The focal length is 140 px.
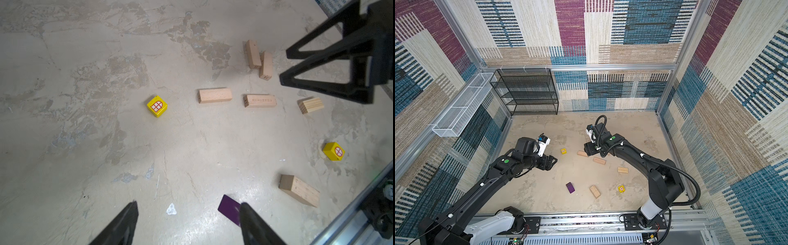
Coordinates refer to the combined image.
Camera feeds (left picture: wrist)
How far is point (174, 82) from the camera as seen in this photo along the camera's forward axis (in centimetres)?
31.0

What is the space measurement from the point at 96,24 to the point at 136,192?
352mm

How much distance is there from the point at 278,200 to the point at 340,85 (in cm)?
23.0

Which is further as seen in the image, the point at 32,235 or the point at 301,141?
the point at 301,141

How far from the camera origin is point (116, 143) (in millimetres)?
253

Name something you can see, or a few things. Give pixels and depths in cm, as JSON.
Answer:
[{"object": "purple block", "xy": [229, 209], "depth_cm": 24.4}]

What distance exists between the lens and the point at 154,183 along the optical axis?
0.246 meters

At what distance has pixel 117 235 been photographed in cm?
7.0

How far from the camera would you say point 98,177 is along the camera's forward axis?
0.768 ft

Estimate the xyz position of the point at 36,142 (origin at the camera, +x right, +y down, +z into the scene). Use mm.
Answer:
(-256, 40, 231)

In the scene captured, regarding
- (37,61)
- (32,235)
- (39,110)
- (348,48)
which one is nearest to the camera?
(348,48)

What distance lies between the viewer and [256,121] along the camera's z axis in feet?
1.054

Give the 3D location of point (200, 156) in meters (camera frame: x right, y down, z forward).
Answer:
(0.023, 0.072, 0.275)

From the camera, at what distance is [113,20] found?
32.6 centimetres

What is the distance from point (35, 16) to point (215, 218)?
53.4cm

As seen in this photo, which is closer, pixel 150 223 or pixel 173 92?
pixel 150 223

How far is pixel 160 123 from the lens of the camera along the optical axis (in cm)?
27.8

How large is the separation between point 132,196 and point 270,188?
0.267 meters
